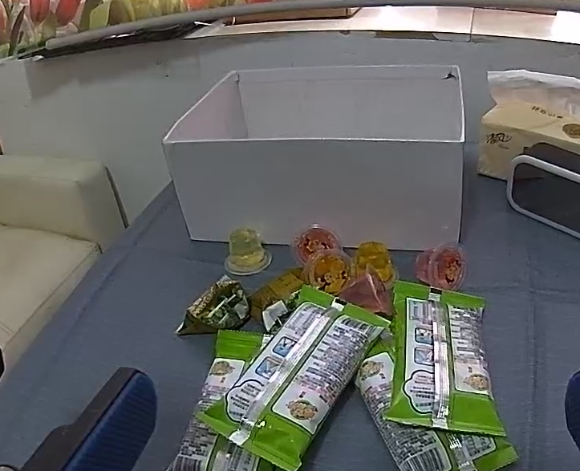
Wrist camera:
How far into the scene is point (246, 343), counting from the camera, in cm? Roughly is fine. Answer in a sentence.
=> Along the camera's viewing axis, point (246, 343) is 40 centimeters out.
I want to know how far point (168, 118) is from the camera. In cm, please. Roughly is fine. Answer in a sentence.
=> The z-distance from the camera to point (168, 118) is 91 centimeters.
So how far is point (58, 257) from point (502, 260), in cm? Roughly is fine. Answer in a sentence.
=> The segment joining point (58, 257) and point (502, 260) has a length of 92 centimeters.
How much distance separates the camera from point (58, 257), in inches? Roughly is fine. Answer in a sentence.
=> Point (58, 257) has a depth from the camera of 40 inches.
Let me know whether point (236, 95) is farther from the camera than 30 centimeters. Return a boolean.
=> true
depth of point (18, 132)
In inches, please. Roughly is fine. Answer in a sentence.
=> Relative to the camera, point (18, 132) sits at a depth of 44 inches.
